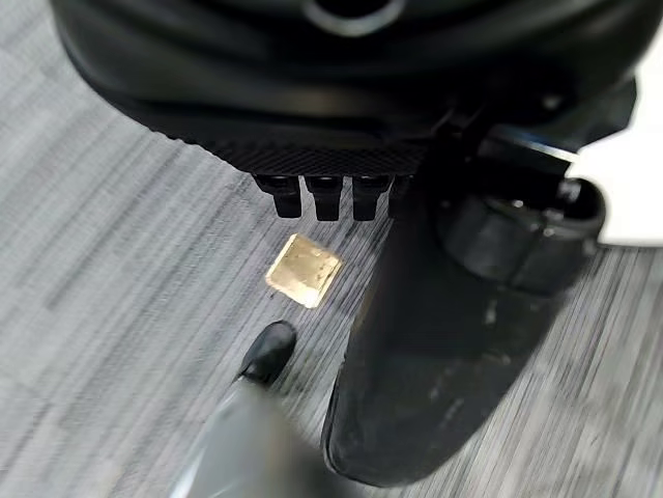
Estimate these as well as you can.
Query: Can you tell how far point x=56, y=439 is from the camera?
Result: 50.7 centimeters
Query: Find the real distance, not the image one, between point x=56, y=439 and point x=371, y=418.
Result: 70.5 centimeters
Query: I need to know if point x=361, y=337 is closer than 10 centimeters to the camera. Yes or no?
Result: yes
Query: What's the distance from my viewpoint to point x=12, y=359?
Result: 52.1 centimeters
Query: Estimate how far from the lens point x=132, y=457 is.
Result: 51.5 centimeters
